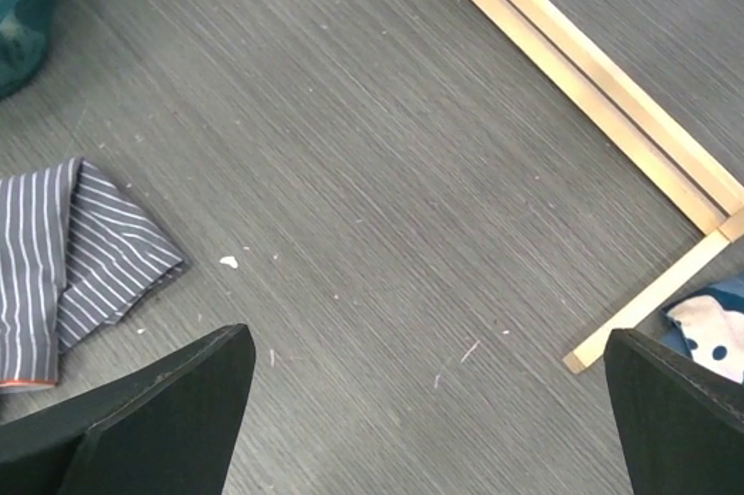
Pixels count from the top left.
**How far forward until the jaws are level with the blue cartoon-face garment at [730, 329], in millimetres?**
approx. 111 mm

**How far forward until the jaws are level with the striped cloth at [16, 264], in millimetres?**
approx. 134 mm

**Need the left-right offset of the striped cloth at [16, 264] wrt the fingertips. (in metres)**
left 0.228 m

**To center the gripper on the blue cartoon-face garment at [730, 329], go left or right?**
right

